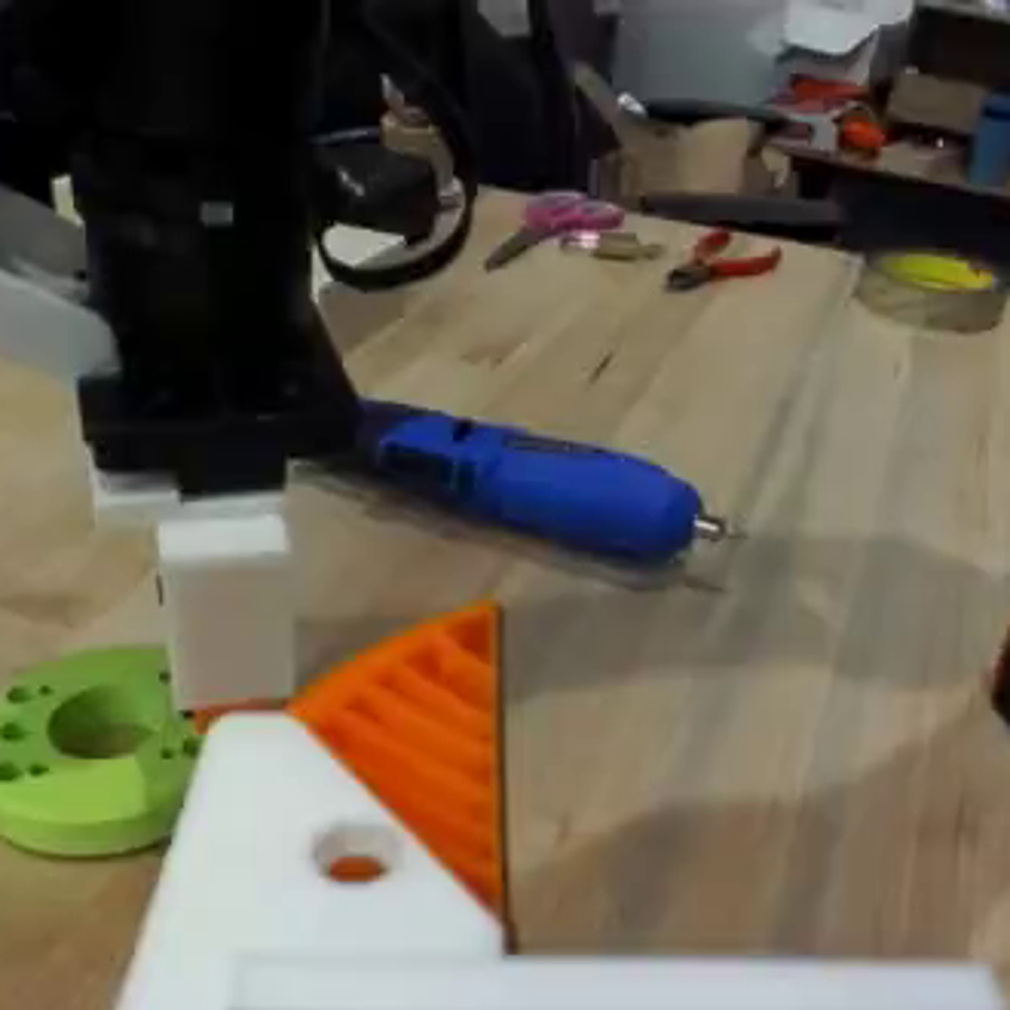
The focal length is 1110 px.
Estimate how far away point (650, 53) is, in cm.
241.6
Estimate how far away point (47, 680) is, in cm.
39.1
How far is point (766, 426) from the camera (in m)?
0.64
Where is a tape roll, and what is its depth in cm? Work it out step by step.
Pixel: (941, 292)
Edge pixels: (861, 280), (1004, 300)
Size in pixels = sqrt((1004 - 861)^2 + (300 - 280)^2) = 144 px
Physical size ≈ 9.9 cm
Distance = focal length * physical size / size in pixels = 1110 * 9.9 / 144 = 76.3 cm
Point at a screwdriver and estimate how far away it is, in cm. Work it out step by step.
Pixel: (579, 494)
Edge pixels: (531, 533), (553, 437)
Size in pixels = sqrt((553 - 531)^2 + (533 - 437)^2) = 98 px
Physical size ≈ 4.5 cm
Distance = focal length * physical size / size in pixels = 1110 * 4.5 / 98 = 51.0 cm
